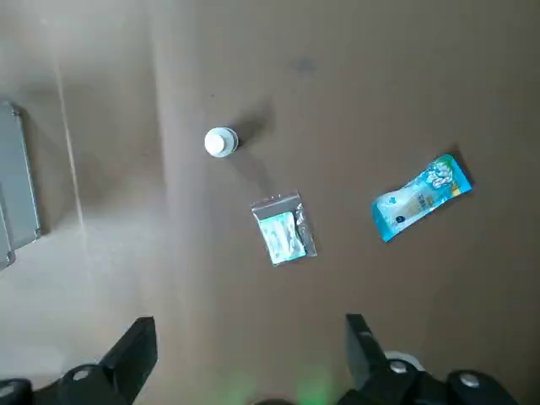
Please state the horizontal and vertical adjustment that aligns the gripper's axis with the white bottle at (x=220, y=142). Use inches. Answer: 2.6 in left, then 4.2 in up
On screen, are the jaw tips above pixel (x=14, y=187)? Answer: no
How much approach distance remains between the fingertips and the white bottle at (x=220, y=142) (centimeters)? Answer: 33.5 cm
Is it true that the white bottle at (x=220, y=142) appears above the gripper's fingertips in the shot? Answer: yes
